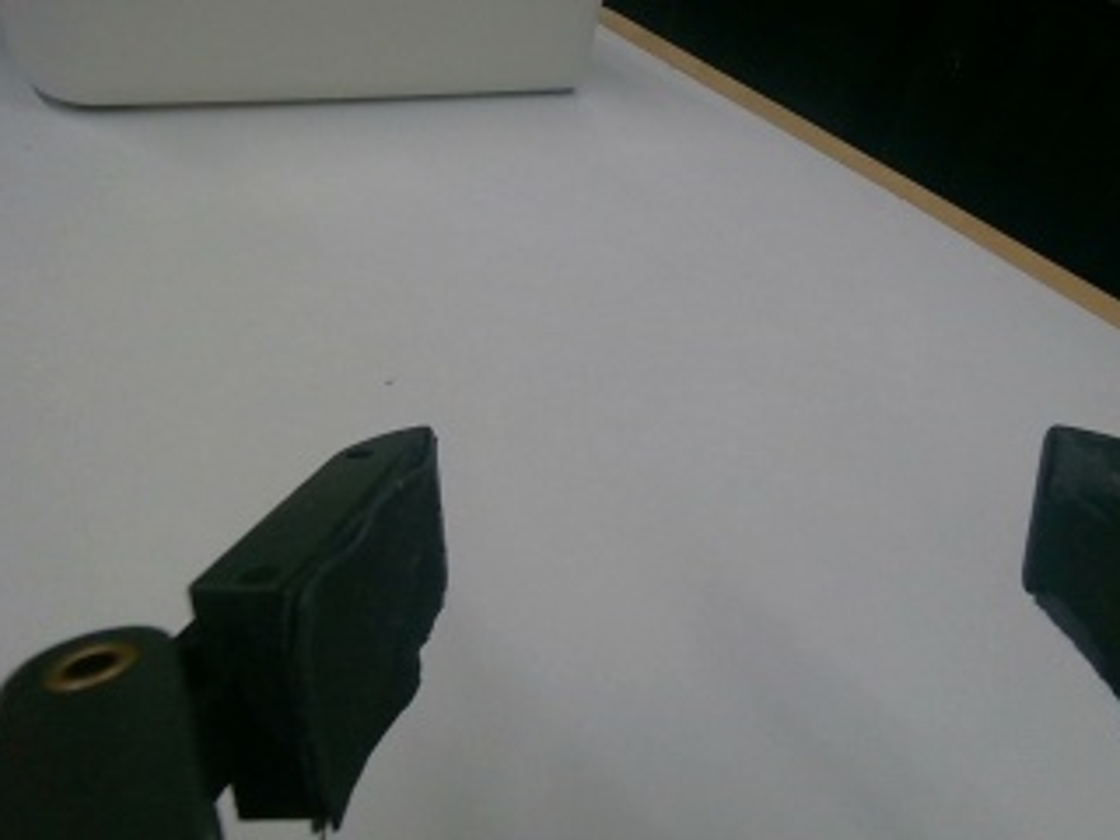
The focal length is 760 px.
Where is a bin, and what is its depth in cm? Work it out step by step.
Pixel: (295, 50)
Edges: (12, 54), (589, 54)
Span in pixels = 589 − 12 = 577 px
Actual span ≈ 25.8 cm
Depth = focal length × actual span / span in pixels = 760 × 25.8 / 577 = 34.0 cm
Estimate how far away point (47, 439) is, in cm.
18.6
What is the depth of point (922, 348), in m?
0.326
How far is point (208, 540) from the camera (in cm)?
17.6
